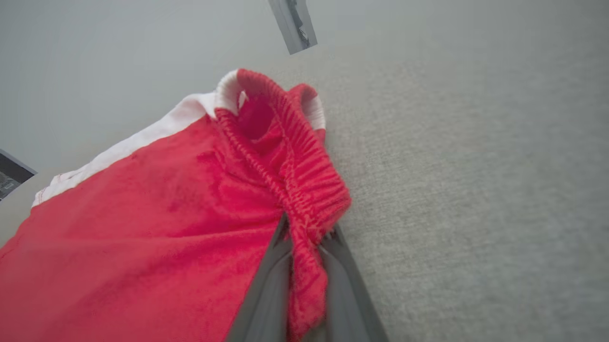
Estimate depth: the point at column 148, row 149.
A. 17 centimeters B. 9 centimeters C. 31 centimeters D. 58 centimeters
A
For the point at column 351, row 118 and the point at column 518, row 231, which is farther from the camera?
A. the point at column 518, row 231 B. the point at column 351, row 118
B
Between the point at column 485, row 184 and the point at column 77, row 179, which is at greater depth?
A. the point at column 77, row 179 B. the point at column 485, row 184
A
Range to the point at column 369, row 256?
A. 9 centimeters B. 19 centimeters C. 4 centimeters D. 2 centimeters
A
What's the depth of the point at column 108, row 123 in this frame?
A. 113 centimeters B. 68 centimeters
B
